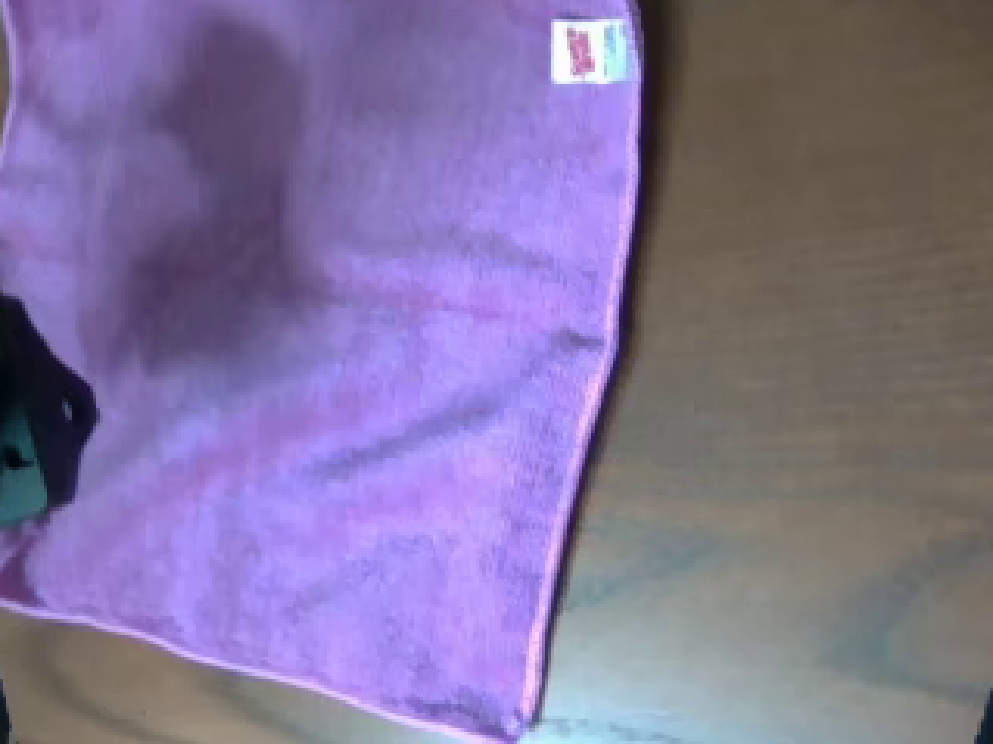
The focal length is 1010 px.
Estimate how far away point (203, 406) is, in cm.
40.3
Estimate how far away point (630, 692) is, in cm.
32.6
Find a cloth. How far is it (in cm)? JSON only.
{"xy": [312, 200], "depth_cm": 39.0}
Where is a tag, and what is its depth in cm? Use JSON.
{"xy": [589, 42], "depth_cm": 34.6}
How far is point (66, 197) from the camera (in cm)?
44.2
